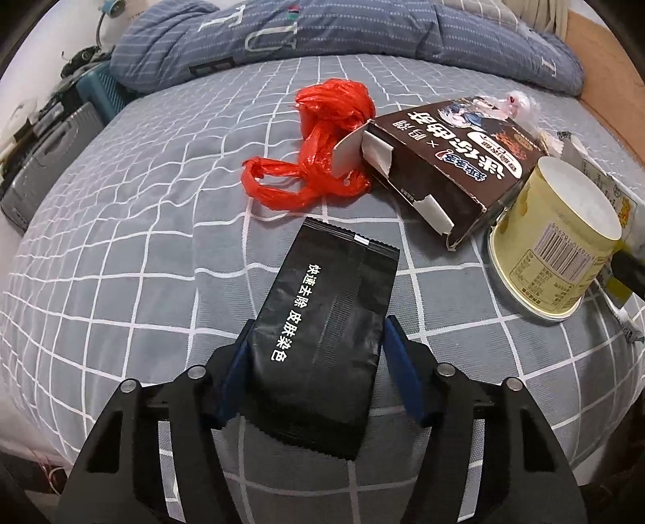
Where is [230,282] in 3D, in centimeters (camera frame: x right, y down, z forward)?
(-4.7, 0.9, 12.5)

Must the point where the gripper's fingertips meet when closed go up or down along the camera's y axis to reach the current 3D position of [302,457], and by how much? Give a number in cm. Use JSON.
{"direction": "down", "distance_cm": 4.4}

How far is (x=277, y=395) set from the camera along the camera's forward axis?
0.089 meters

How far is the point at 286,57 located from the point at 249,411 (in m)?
0.774

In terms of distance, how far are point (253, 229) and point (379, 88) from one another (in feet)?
1.082

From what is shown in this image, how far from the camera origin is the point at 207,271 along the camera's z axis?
5.19 inches

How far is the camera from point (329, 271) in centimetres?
11.9

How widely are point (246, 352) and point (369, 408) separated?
0.183ft

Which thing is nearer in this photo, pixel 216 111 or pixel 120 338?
pixel 120 338

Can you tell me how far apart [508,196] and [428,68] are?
1.848 ft

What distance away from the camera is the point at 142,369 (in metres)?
0.108

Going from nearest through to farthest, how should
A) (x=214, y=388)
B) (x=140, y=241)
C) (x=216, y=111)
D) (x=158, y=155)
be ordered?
(x=214, y=388) < (x=140, y=241) < (x=158, y=155) < (x=216, y=111)

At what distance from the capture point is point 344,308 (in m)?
0.110

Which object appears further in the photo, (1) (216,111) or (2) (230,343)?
(1) (216,111)

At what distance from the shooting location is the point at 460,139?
4.80 inches

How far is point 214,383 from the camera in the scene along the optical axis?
71mm

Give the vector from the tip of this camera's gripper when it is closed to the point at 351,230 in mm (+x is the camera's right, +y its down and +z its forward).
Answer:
(19, -55, 16)

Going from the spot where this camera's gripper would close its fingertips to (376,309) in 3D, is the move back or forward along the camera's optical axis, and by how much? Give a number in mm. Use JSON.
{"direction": "back", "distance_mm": 19}

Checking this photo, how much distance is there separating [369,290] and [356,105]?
0.425 feet

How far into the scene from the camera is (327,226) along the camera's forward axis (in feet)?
0.439

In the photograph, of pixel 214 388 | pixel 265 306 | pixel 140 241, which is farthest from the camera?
pixel 140 241

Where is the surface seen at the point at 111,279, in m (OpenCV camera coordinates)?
(-0.160, 0.011, 0.139)

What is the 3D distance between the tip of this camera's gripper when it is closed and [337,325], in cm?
2.8

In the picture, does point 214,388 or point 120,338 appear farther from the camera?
point 120,338

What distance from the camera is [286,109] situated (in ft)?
0.856

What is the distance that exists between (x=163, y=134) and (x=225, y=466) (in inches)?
16.21

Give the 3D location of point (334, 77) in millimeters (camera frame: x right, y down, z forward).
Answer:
(26, -342, 357)
